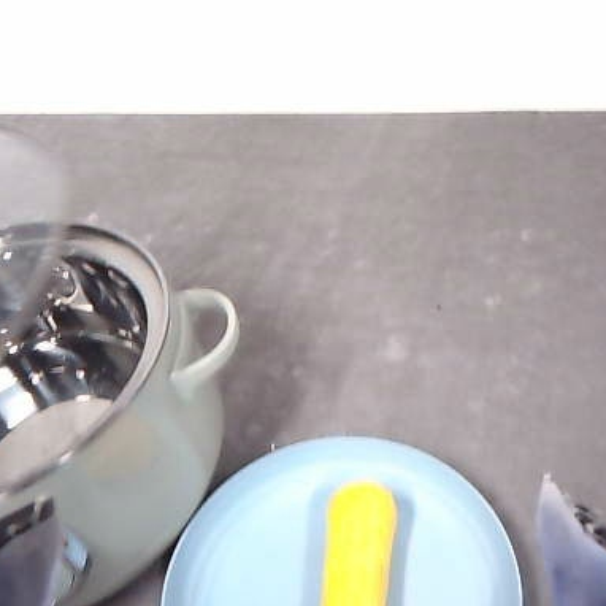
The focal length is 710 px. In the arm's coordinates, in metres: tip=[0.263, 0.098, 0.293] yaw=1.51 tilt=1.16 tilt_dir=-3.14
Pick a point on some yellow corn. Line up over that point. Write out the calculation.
Yellow corn: pixel (362, 508)
Where the gripper would land: below the picture
Gap right in the picture ≈ 0.003 m
Gap up in the picture ≈ 0.161 m
Picture right, in the arm's axes = (cos(yaw), sin(yaw)) = (cos(1.51), sin(1.51)) = (0.061, 0.998)
Picture up, in the arm's axes = (-sin(yaw), cos(yaw)) = (-0.998, 0.061)
Move = gap right × picture right + gap up × picture up = 0.003 × (0.061, 0.998) + 0.161 × (-0.998, 0.061) = (-0.160, 0.013) m
Target = tip + move = (0.263, 0.098) + (-0.160, 0.013) = (0.103, 0.111) m
Length of the move = √((-0.160)² + 0.013²) = 0.161 m
Lined up before moving (within 0.02 m)? 0.161 ≥ 0.02, so no
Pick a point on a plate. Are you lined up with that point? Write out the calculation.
Plate: pixel (243, 587)
Where the gripper would land: below the picture
Gap right in the picture ≈ -0.072 m
Gap up in the picture ≈ 0.138 m
Picture right, in the arm's axes = (cos(yaw), sin(yaw)) = (cos(1.51), sin(1.51)) = (0.061, 0.998)
Picture up, in the arm's axes = (-sin(yaw), cos(yaw)) = (-0.998, 0.061)
Move = gap right × picture right + gap up × picture up = -0.072 × (0.061, 0.998) + 0.138 × (-0.998, 0.061) = (-0.142, -0.063) m
Target = tip + move = (0.263, 0.098) + (-0.142, -0.063) = (0.121, 0.035) m
Length of the move = √((-0.142)² + (-0.063)²) = 0.155 m
Lined up (within 0.02 m)? 0.155 ≥ 0.02, so no
